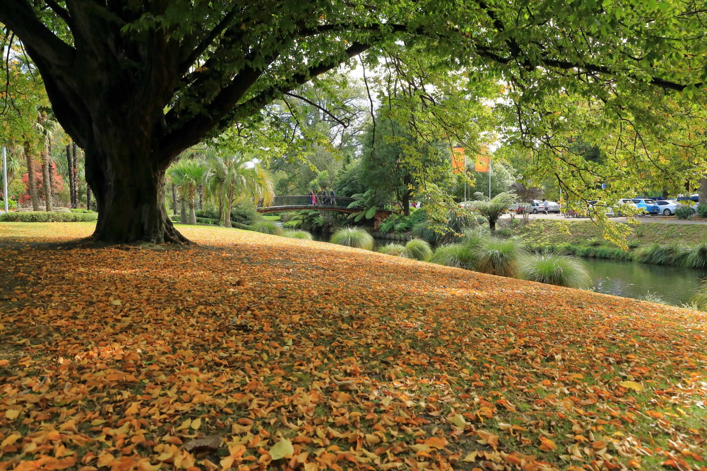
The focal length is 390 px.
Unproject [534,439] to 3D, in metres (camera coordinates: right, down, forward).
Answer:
(1.07, 1.20, 2.27)

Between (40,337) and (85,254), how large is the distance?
12.9 ft

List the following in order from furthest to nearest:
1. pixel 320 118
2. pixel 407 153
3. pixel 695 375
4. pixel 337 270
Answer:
pixel 320 118 > pixel 407 153 > pixel 337 270 > pixel 695 375

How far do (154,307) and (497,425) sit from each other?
11.1ft

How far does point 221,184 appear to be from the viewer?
19656 millimetres

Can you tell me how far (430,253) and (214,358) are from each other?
12.5 meters

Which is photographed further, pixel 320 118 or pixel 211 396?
pixel 320 118

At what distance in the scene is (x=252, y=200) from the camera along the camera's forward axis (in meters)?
20.1

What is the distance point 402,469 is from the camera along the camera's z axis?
6.37 ft

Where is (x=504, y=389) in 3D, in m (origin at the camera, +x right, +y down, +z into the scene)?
(1.12, 1.14, 2.86)

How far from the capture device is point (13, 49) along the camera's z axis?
9.86 m

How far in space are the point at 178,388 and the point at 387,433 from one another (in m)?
1.37

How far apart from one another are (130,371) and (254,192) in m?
17.3

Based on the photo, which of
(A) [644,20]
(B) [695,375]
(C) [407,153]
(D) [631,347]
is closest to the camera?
(B) [695,375]

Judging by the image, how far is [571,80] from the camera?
5.11 meters

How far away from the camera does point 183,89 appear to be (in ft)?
25.4

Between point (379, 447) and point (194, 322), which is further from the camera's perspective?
point (194, 322)

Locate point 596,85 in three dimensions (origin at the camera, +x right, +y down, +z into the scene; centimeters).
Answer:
(330, -204, 526)

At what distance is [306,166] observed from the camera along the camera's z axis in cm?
4431

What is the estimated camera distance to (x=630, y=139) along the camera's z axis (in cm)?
729

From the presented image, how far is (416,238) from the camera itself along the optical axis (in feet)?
80.3

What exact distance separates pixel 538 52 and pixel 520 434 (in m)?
4.98

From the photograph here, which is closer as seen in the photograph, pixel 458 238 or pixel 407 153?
pixel 407 153
